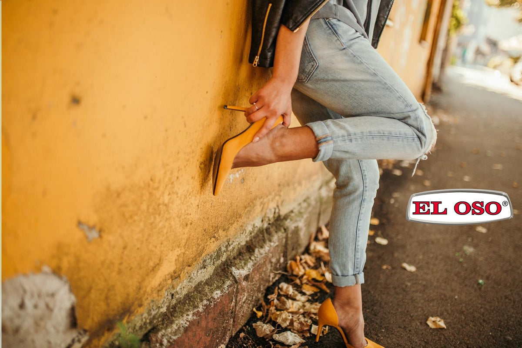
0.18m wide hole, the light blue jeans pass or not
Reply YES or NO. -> NO
